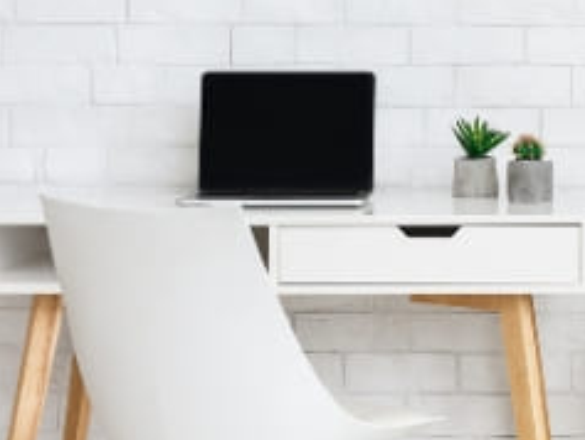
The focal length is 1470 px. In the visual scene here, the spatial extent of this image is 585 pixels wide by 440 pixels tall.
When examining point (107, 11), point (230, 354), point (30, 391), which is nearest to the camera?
point (230, 354)

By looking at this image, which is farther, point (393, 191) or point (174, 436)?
point (393, 191)

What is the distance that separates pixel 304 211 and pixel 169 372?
0.46 m

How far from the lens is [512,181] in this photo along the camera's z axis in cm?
255

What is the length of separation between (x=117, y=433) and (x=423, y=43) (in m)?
1.10

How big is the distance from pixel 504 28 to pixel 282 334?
1.09 meters

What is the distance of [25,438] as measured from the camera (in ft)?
8.10

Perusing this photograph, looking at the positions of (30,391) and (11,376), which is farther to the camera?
(11,376)

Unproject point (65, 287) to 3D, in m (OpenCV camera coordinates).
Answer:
(-0.31, 0.09, 2.13)

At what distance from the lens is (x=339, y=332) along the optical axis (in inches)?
115

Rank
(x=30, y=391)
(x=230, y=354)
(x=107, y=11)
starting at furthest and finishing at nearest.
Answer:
1. (x=107, y=11)
2. (x=30, y=391)
3. (x=230, y=354)

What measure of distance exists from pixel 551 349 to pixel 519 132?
43cm

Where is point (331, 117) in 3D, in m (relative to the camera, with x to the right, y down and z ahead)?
(0.07, -0.19, 2.69)

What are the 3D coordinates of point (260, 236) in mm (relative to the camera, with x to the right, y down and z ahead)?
(-51, 27, 2486)

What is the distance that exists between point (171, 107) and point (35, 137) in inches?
10.7

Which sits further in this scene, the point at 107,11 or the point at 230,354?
the point at 107,11

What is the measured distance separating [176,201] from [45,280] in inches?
11.1

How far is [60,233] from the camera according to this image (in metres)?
2.09

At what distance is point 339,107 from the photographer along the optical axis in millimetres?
2700

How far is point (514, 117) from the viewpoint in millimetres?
2841

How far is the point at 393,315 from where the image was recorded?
2.90 m

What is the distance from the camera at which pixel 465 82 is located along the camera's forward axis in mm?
2856

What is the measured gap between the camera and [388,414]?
7.43ft
